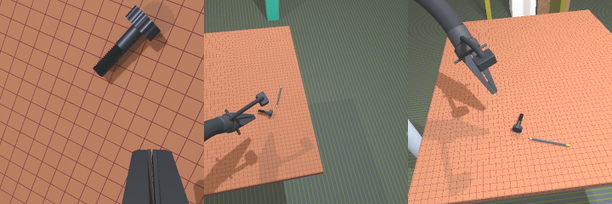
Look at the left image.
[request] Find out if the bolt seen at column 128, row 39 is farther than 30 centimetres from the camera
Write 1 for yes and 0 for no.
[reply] 0
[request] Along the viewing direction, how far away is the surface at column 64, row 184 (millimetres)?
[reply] 265 millimetres
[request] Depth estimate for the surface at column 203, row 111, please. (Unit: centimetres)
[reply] 21.7 centimetres
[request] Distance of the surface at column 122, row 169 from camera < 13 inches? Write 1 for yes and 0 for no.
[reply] 1
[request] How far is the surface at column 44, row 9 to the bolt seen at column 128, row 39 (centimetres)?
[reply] 9.4 centimetres
